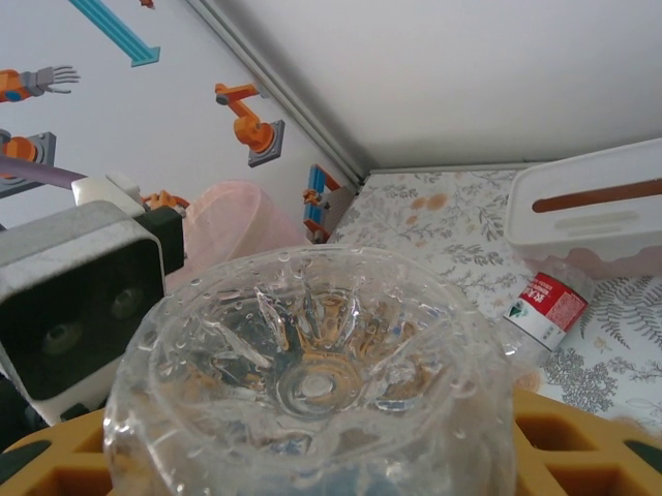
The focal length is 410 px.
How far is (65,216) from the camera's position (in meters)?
0.112

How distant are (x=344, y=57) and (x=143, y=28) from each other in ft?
1.150

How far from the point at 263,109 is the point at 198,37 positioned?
6.84 inches

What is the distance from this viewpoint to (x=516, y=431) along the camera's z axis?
0.066m

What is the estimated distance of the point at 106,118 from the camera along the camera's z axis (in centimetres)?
67.7

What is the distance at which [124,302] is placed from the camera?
4.78 inches

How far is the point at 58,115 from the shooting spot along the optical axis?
0.636 metres

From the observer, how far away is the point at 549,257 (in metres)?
0.465

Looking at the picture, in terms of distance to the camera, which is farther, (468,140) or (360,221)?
(360,221)

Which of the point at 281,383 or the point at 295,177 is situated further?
the point at 295,177

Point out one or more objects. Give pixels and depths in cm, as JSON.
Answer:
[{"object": "white tissue box", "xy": [589, 207], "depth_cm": 44.3}]

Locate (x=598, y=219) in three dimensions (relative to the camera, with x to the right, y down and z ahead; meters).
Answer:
(0.282, -0.029, 0.427)

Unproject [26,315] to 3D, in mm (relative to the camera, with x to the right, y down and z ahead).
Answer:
(-75, 17, 99)

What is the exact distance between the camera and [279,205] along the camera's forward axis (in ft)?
2.934

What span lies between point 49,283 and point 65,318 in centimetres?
1.4

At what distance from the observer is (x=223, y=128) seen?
0.798 metres

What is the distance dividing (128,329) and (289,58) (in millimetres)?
816

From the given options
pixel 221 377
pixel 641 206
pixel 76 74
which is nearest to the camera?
pixel 221 377
